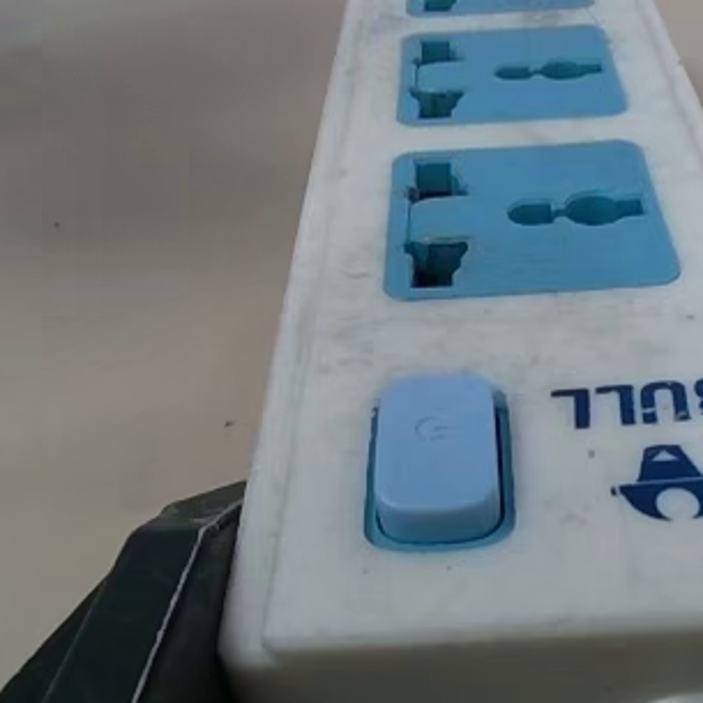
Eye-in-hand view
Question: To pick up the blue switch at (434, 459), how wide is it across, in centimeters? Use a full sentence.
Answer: The real width of the blue switch at (434, 459) is roughly 1.0 cm.

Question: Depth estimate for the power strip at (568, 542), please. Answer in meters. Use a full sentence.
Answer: The power strip at (568, 542) is at a depth of 0.073 m.

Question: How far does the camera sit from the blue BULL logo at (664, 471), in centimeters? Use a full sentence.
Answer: The blue BULL logo at (664, 471) appears at a camera distance of 7.8 cm.

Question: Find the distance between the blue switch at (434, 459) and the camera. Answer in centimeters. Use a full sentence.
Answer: The range from the camera to the blue switch at (434, 459) is 7.6 cm.

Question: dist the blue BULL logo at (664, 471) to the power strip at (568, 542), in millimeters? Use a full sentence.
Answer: As the crow flies, the blue BULL logo at (664, 471) to the power strip at (568, 542) is 11 mm.

